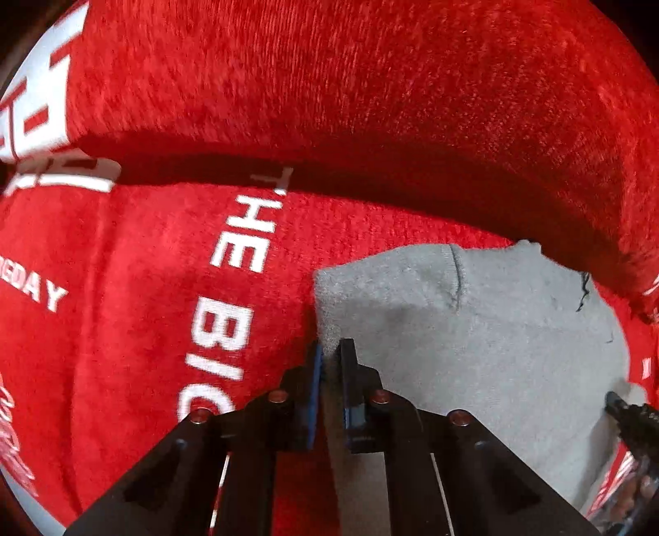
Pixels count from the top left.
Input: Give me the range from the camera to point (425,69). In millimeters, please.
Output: 96 millimeters from the camera.
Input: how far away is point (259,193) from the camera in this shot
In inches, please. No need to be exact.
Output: The depth is 8 inches.
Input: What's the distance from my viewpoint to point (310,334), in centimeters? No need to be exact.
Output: I'd estimate 17 centimeters.
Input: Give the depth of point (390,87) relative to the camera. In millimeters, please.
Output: About 112 millimeters from the camera.
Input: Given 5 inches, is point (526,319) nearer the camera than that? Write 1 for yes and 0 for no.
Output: 0
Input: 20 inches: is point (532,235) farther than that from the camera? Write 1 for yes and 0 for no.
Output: 0
